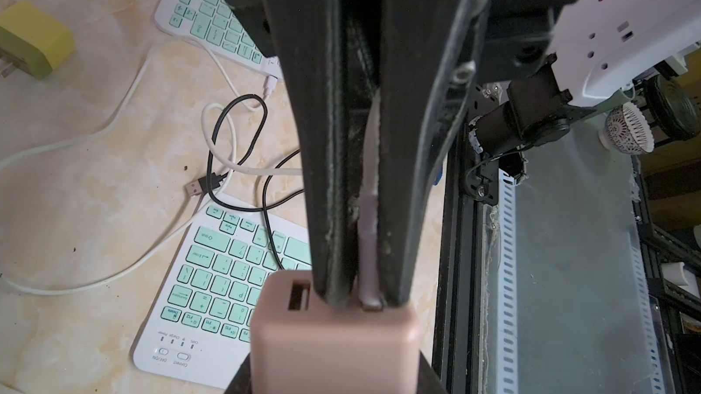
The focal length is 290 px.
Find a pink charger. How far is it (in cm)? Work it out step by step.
Location: (334, 357)
Endpoints: (250, 371), (418, 371)
Size in pixels = 418 − 250 = 168 px
Actual size ≈ 3.9 cm
Depth = focal length × actual size / size in pixels = 290 × 3.9 / 168 = 6.7 cm
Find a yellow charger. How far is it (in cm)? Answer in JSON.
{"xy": [25, 39], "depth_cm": 23.7}
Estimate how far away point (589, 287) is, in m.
0.504
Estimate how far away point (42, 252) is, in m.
0.227
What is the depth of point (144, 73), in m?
0.295
